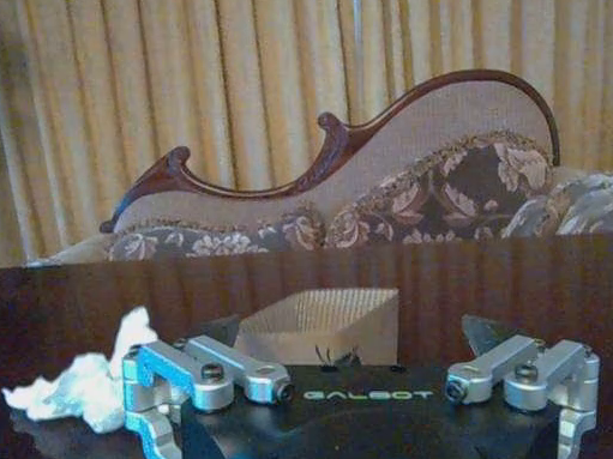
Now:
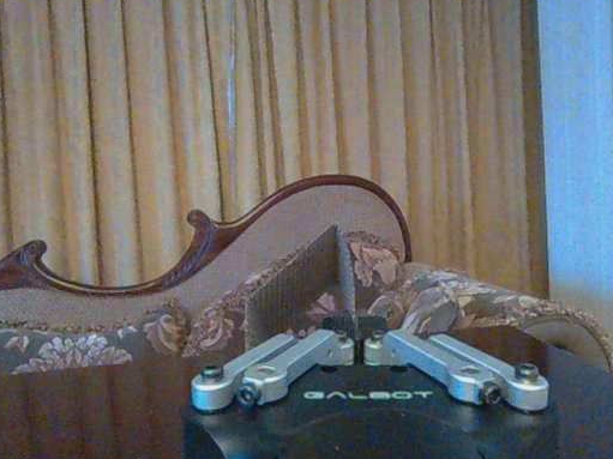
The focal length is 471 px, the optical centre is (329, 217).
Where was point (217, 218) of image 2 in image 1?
[346, 122]
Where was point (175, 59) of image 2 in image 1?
out of view
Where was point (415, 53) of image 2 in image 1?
out of view
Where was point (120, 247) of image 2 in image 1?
[252, 154]
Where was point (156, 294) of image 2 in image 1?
[291, 197]
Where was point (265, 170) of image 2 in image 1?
[393, 70]
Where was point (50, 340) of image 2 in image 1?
[202, 238]
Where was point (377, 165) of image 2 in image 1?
[518, 59]
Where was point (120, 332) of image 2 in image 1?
[261, 232]
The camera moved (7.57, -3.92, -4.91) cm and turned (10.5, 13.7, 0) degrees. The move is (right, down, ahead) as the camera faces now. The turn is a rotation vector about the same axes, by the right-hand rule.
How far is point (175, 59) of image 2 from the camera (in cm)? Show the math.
Match in image 1: out of view, so can't triangulate
Depth by eye ≈ 218.4 cm
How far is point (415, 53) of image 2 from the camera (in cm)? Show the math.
Match in image 1: out of view, so can't triangulate
Depth by eye ≈ 242.0 cm
